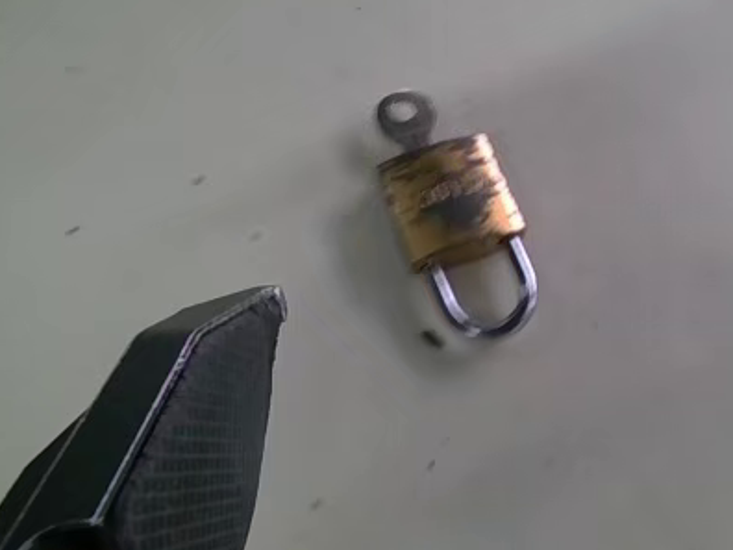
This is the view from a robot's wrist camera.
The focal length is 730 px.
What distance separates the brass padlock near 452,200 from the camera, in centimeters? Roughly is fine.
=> 14 centimeters, roughly.
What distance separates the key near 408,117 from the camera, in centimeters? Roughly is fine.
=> 15 centimeters, roughly.
